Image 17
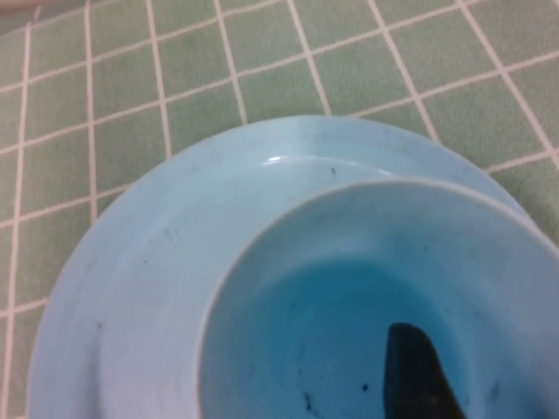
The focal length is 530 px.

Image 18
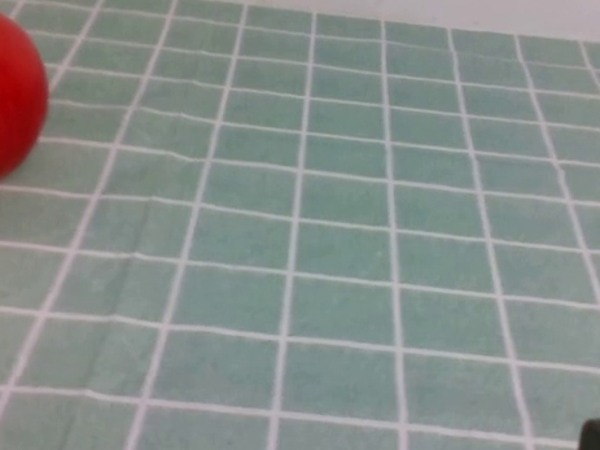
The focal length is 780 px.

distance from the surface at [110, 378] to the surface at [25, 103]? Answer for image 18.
0.137 m.

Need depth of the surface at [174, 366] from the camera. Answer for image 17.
0.210 m.

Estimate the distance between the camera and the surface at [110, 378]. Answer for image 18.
0.291 m.

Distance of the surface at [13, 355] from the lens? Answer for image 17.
0.237 m.

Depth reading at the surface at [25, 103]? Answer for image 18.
0.354 m.

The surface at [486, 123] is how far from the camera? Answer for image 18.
0.474 m.

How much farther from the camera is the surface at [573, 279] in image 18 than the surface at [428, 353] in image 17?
0.271 m.

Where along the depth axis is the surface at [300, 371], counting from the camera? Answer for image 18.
0.305 m.

